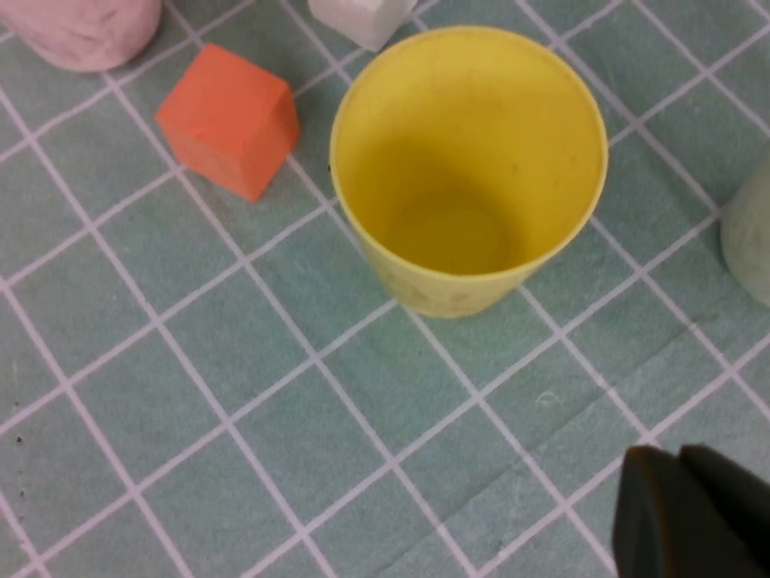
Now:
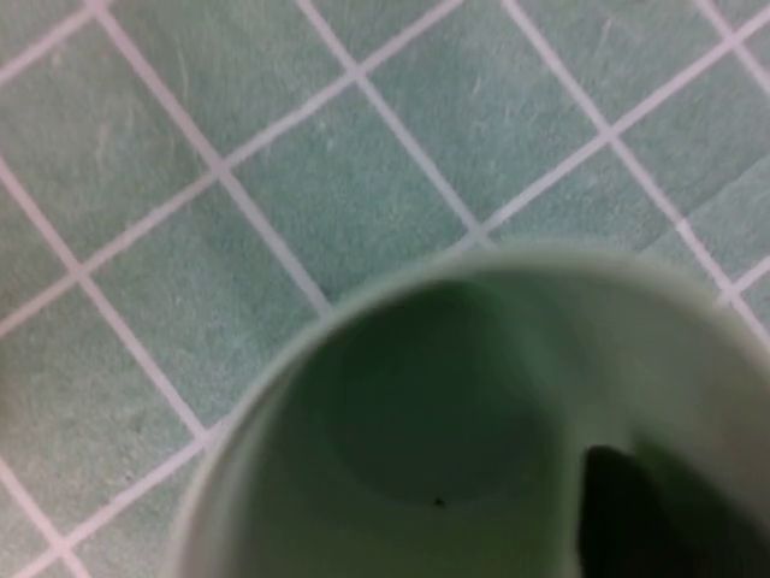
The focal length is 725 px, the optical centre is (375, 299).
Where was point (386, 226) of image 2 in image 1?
[727, 151]
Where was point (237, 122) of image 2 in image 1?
[626, 97]
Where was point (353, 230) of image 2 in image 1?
[706, 153]
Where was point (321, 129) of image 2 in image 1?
[677, 100]
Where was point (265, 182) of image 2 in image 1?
[646, 129]
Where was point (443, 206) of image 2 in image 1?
[761, 139]
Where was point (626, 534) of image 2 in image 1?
on the gripper
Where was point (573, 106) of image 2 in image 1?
out of view
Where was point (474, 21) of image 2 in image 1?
[762, 41]
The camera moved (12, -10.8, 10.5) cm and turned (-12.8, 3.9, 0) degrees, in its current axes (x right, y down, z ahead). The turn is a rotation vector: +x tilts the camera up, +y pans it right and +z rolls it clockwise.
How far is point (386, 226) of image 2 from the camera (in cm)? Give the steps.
Same point in image 1: (727, 151)
Lens distortion: small
Corrected for the turn = (727, 151) rotated by (12.8, -3.9, 0) degrees = (691, -21)
Disparity in x = 691 - 386 = 305 px
Pixels from centre = 691 - 375 = 316 px
Depth = (focal length * move right - pixels from centre * move ahead) / disparity = (725 * 12 - 316 * 10.5) / 305 = (8700 - 3318) / 305 = 5382 / 305 = 17.6 cm
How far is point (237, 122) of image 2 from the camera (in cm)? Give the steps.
Same point in image 1: (626, 97)
Lens distortion: small
Corrected for the turn = (626, 97) rotated by (12.8, -3.9, 0) degrees = (592, -86)
Disparity in x = 592 - 237 = 355 px
Pixels from centre = 592 - 375 = 217 px
Depth = (focal length * move right - pixels from centre * move ahead) / disparity = (725 * 12 - 217 * 10.5) / 355 = (8700 - 2278.5) / 355 = 6421.5 / 355 = 18.1 cm
